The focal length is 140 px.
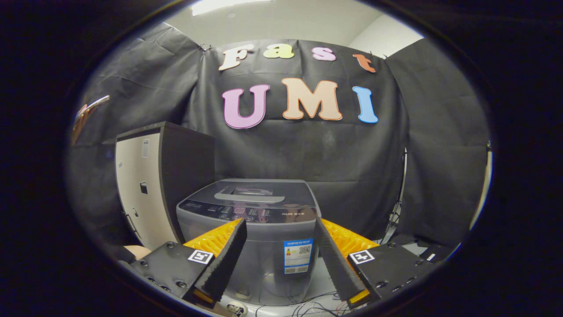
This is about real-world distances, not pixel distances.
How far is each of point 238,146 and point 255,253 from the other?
26.05 inches

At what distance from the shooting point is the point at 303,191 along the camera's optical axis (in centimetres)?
45.0

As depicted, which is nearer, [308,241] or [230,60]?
[308,241]

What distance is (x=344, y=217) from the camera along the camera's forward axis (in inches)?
31.33

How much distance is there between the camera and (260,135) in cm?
76.5

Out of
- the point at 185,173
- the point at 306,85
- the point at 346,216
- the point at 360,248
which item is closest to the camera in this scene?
the point at 360,248

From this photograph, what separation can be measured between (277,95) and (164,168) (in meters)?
0.694

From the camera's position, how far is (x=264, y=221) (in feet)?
0.868

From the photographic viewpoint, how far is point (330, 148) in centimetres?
75.4

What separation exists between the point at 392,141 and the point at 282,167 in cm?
78.1

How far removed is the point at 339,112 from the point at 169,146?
2.662 ft

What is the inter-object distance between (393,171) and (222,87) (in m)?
1.329

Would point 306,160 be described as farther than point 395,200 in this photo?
No

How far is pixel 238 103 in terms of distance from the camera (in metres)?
0.749

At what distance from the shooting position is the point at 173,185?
301 millimetres

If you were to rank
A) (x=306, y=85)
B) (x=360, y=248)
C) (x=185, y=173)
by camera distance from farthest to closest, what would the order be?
(x=306, y=85)
(x=185, y=173)
(x=360, y=248)

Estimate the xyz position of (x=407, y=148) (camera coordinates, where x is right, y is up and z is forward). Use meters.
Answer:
(0.960, 0.141, 0.821)

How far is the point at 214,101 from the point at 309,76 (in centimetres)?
61.6

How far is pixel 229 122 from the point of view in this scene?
76.9 cm

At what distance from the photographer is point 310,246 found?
0.259 metres

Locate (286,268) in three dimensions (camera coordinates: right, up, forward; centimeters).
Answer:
(0.2, -28.9, 25.9)

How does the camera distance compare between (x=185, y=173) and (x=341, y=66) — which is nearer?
(x=185, y=173)

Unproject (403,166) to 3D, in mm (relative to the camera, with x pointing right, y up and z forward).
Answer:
(927, -17, 842)
